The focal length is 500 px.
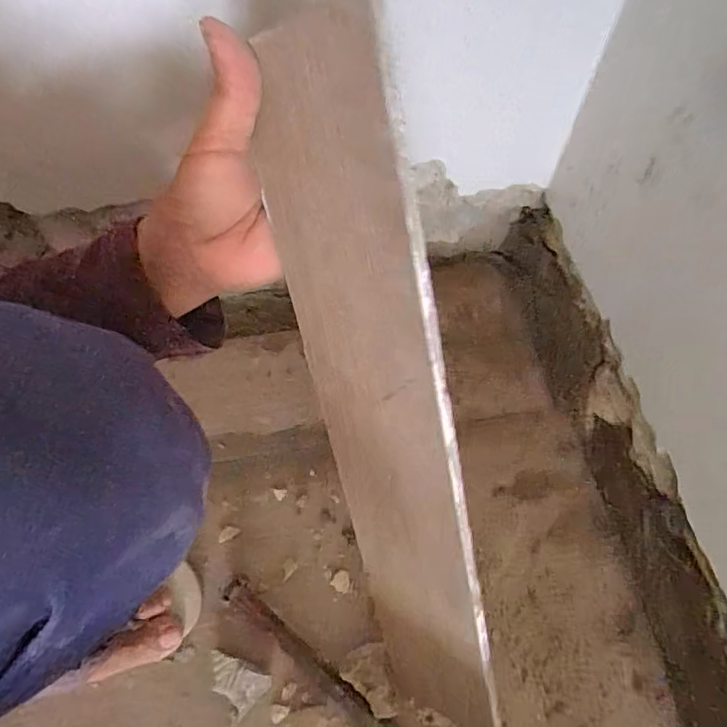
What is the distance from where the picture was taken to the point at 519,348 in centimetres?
57.6

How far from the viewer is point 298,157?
249 mm

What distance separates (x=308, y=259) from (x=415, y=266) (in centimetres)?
7.5

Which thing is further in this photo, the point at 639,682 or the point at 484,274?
the point at 484,274

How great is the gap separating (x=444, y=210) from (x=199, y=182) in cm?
33.6

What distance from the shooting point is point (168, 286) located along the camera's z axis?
0.960 feet

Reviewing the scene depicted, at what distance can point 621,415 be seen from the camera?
457 millimetres

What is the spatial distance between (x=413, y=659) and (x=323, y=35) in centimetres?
41.4

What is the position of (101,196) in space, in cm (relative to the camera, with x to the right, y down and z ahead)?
(-20.2, -13.0, 38.9)

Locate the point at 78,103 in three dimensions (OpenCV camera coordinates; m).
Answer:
(-0.187, -0.172, 0.331)

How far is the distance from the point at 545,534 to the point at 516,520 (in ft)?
0.099

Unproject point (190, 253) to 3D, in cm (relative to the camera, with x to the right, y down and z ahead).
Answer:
(-9.3, -6.0, 27.2)

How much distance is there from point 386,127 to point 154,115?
8.36 inches

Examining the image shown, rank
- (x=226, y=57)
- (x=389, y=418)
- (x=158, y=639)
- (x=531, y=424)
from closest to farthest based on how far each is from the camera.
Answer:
(x=226, y=57), (x=389, y=418), (x=158, y=639), (x=531, y=424)

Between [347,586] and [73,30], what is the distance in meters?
0.464

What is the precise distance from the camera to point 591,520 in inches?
19.22

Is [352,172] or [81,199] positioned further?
[81,199]

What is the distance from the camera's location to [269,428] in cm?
53.9

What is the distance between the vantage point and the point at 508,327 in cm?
59.2

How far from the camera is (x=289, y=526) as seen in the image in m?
0.492

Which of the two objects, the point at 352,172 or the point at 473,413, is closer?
the point at 352,172

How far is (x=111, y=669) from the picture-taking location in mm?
416

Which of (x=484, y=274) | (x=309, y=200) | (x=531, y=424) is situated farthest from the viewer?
(x=484, y=274)
